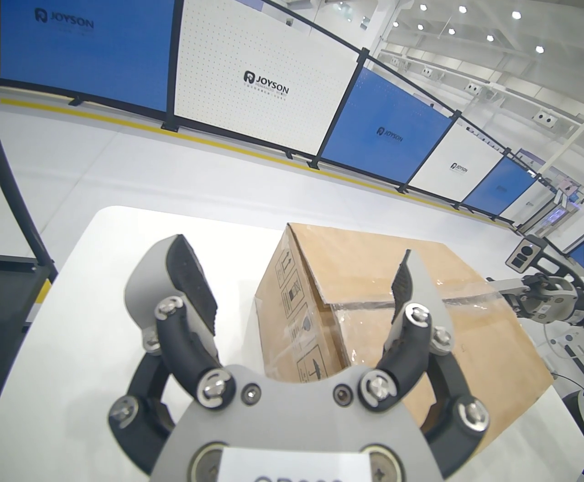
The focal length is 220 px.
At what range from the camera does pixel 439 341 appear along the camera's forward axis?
77 mm

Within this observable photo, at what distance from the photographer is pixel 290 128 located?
219.2 centimetres

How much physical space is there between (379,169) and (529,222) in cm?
386.0

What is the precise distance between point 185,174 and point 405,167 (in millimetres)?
2659

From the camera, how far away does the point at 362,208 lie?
7.414 ft

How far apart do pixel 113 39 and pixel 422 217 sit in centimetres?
339.9

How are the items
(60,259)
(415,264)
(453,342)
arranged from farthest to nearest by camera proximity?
(60,259) → (415,264) → (453,342)

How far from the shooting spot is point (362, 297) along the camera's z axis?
19.8 centimetres

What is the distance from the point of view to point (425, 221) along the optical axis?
2696 millimetres

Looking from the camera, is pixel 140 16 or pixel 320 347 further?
pixel 140 16

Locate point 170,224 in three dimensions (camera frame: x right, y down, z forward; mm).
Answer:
(-233, -30, 392)

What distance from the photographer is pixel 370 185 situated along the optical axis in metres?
2.808

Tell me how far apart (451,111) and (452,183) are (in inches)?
46.71

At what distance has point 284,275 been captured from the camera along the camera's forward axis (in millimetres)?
248

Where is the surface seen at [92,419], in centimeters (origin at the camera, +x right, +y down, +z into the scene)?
(-20.2, 17.5, 19.2)

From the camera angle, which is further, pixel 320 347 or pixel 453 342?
pixel 320 347

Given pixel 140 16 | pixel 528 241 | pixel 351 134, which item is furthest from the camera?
pixel 351 134

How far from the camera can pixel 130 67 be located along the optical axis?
1.550 metres

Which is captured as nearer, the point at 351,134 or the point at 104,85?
the point at 104,85

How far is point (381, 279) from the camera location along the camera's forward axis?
228 millimetres

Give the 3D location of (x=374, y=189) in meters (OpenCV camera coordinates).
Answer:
(0.978, -0.651, 2.760)

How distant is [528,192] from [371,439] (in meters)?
5.660

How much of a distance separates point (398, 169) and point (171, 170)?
8.702ft
